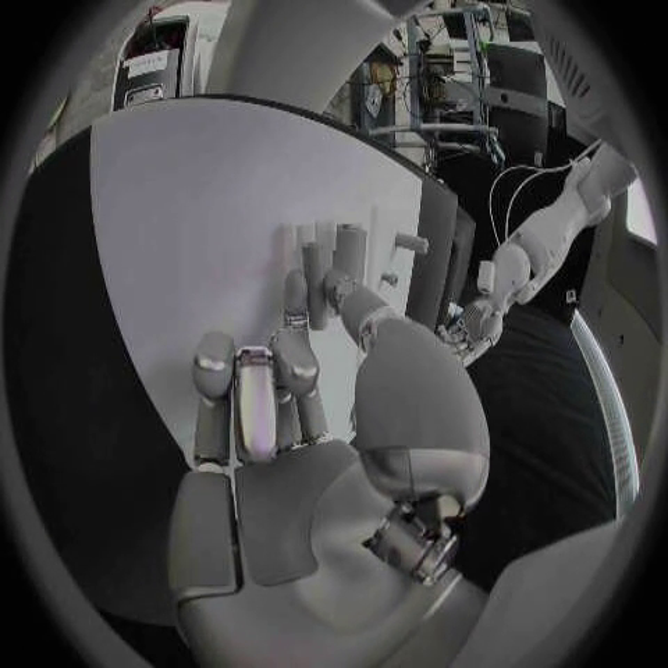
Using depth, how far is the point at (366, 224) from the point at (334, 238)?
About 49 mm

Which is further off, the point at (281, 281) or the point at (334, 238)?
The point at (334, 238)

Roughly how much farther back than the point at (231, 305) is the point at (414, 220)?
About 160 mm

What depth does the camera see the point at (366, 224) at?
About 185 mm

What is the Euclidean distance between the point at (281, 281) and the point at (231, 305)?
About 40 mm

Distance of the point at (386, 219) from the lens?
About 209 mm

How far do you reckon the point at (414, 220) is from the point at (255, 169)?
About 268 mm

